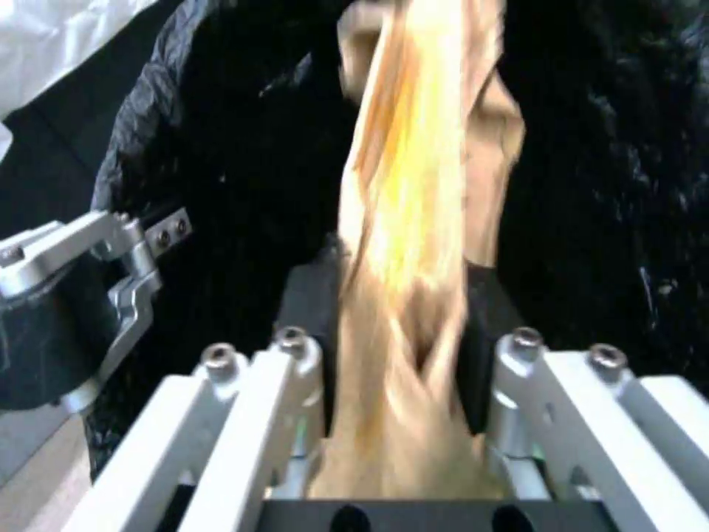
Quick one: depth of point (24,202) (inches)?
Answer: 17.8 inches
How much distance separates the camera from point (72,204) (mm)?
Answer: 504 millimeters
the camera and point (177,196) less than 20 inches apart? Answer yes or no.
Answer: yes
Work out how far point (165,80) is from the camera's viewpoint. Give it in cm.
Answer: 17.6 centimeters
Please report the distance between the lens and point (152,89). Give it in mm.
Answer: 177 millimeters
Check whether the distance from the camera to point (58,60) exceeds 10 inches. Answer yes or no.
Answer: yes
